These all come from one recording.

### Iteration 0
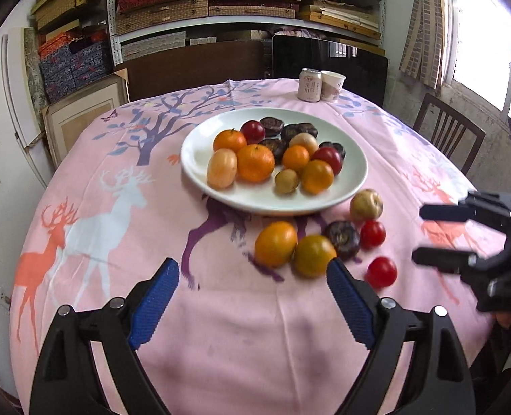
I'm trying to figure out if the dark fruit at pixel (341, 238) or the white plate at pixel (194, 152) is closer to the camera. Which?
The dark fruit.
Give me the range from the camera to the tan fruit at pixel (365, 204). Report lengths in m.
Approx. 0.196 meters.
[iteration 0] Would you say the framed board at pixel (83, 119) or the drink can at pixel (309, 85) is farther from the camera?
The framed board.
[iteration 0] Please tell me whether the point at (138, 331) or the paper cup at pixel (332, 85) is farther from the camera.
The paper cup at pixel (332, 85).

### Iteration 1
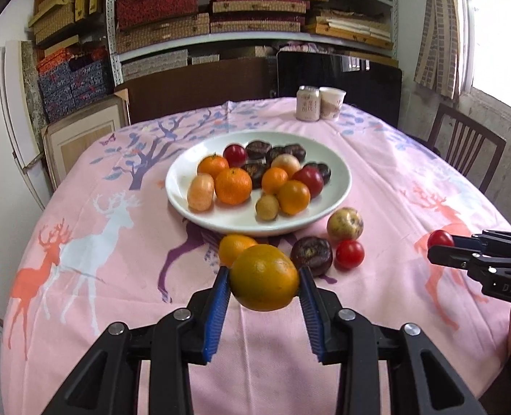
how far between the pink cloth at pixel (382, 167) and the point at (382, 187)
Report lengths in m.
Approx. 0.065 meters.
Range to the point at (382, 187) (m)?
Approx. 0.311 meters.
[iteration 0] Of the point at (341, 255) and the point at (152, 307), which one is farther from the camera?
The point at (341, 255).
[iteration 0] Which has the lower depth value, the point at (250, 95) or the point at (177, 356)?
The point at (177, 356).
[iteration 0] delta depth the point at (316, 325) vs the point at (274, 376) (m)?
Approx. 0.029 meters.
